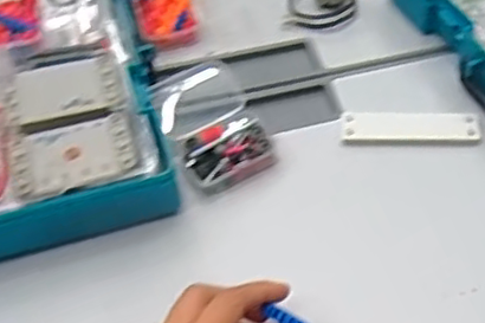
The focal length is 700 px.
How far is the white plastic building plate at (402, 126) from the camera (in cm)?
51.1
